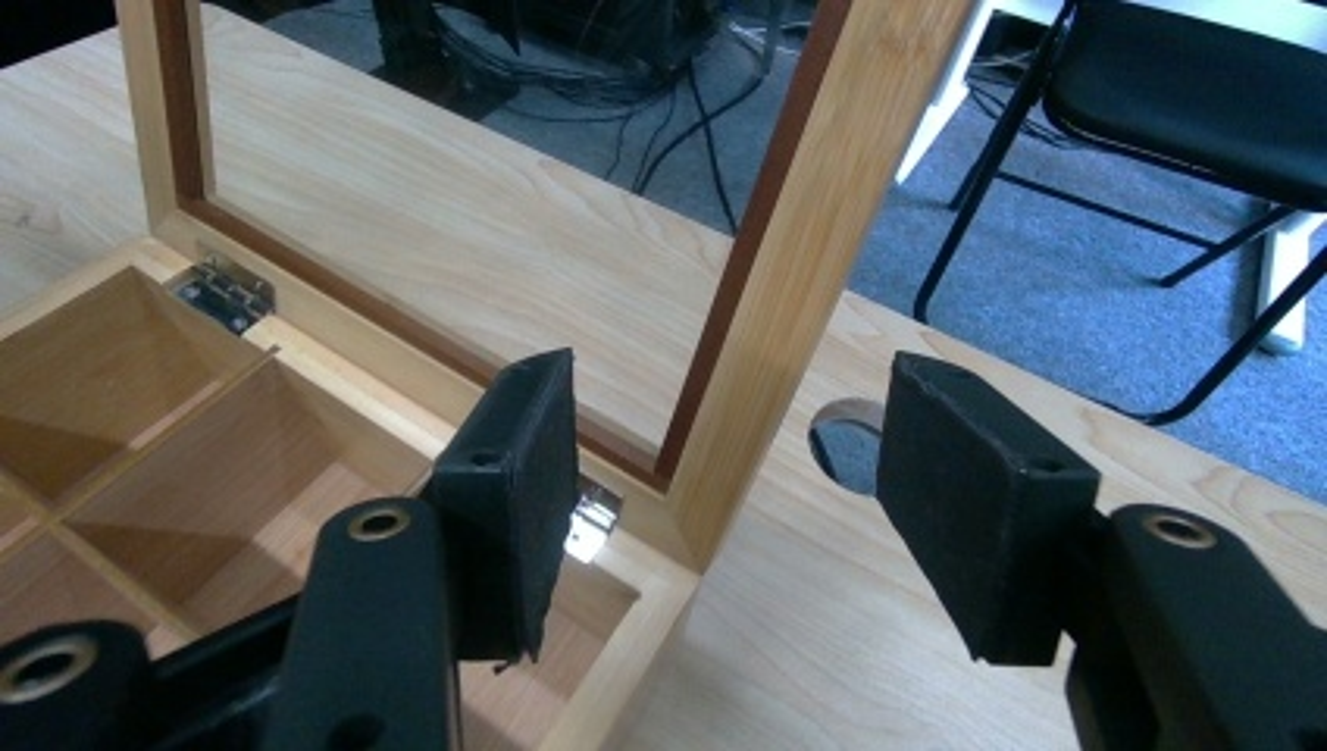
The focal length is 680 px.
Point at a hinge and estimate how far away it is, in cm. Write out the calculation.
Location: (223, 289)
Opposite edges: (212, 318), (242, 271)
Size in the image = √((242 − 212)² + (318 − 271)²) = 56 px
Real size ≈ 1.8 cm
Distance from the camera = focal length × real size ÷ size in the image = 680 × 1.8 ÷ 56 = 21.9 cm
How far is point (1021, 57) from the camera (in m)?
1.627
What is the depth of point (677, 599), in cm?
17.4
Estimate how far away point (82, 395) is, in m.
0.236
